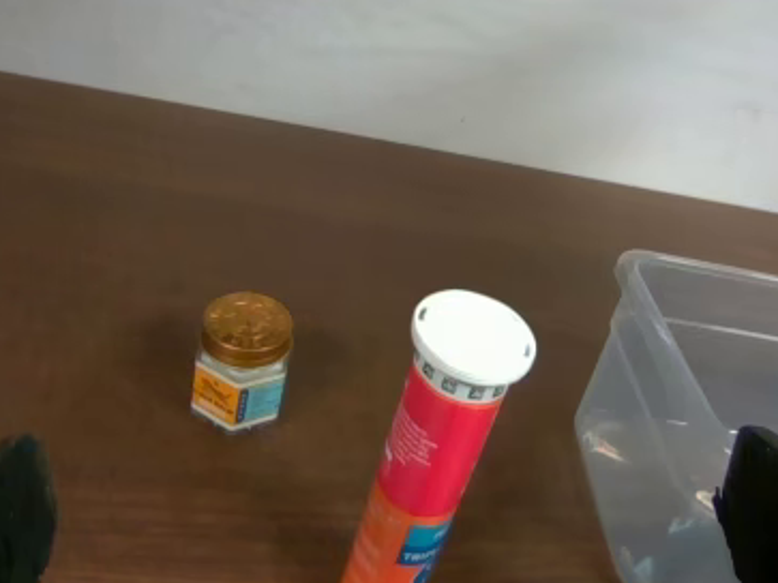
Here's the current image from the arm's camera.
Operator: Not the length, the width: how wide is the white cap located at <474, 339>?
Robot: 3.3 centimeters wide.
Operator: Could a parallel gripper set to 2 centimeters close around the small gold-lidded jar located at <247, 320>?
Robot: Nope.
Operator: Please estimate the real-world length of the small gold-lidded jar located at <247, 320>, taking its longest visible dimension.
Robot: I make the small gold-lidded jar located at <247, 320> about 6.1 centimeters.
Operator: Determine the distance from the white cap located at <474, 339> to the small gold-lidded jar located at <247, 320>.
Robot: approx 14.8 centimeters
